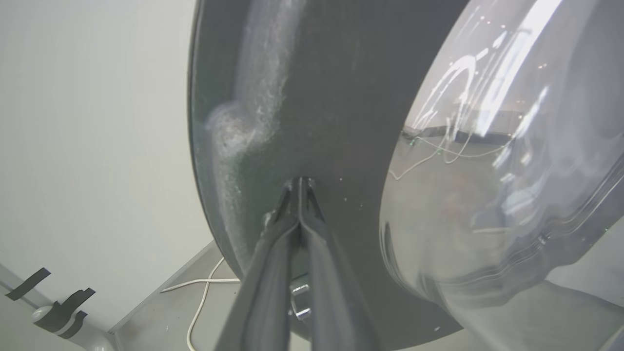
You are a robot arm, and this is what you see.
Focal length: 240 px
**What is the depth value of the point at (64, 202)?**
0.48 m

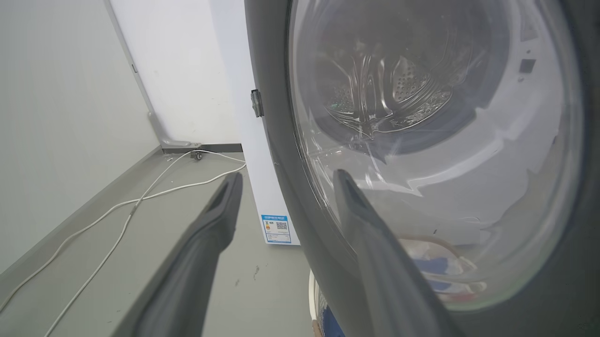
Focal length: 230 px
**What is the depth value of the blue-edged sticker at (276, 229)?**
0.61 m

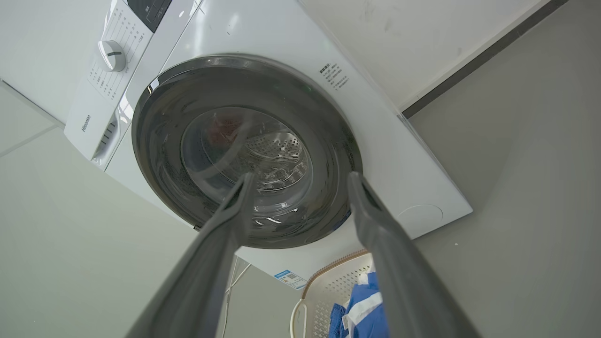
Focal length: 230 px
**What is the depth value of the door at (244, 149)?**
0.54 m

